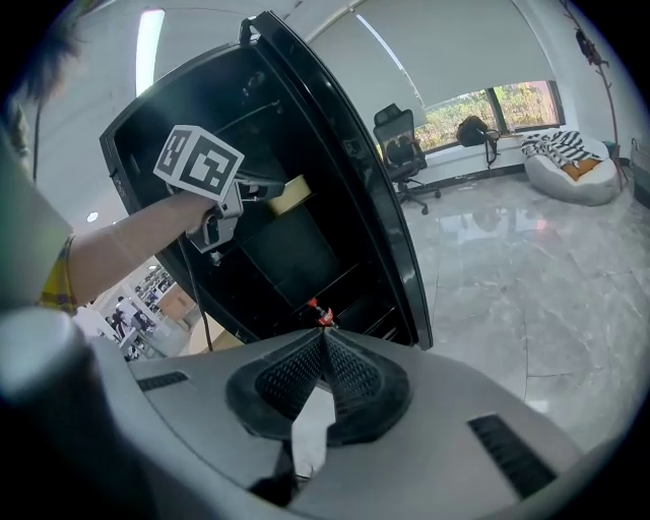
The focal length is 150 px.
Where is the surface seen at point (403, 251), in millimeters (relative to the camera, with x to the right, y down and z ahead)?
(153, -8, 286)

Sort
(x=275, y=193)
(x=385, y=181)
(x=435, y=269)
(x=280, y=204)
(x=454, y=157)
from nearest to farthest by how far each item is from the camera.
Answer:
(x=385, y=181), (x=275, y=193), (x=280, y=204), (x=435, y=269), (x=454, y=157)

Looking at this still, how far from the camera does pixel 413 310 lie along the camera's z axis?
1.216 feet

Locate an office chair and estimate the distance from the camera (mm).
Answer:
[400,152], 1355 mm

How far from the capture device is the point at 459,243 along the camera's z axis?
0.791 meters

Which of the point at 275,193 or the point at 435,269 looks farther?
the point at 435,269

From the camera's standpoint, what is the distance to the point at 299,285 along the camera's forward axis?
571 mm

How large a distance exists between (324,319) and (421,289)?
11.56 inches

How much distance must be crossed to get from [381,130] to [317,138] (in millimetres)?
1753

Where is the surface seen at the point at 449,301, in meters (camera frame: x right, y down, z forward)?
(0.569, 0.213, 0.587)

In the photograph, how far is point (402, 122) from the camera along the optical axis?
1190mm

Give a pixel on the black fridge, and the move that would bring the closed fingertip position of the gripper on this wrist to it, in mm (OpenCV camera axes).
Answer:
(335, 152), offset (22, -222, 119)

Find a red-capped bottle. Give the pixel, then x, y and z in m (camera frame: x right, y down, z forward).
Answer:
(323, 315), at (-0.009, 0.188, 0.463)

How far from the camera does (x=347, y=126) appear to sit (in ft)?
0.621

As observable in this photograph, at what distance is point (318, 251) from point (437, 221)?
1078 millimetres

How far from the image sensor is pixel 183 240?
22.5 cm

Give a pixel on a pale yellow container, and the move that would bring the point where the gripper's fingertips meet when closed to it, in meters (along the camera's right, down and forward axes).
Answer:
(291, 192), offset (-0.066, -0.187, 0.203)

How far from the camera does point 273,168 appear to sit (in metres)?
0.457

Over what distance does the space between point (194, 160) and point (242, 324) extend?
0.896 feet

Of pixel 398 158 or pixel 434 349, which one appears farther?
pixel 398 158

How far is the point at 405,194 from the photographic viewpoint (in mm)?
1456
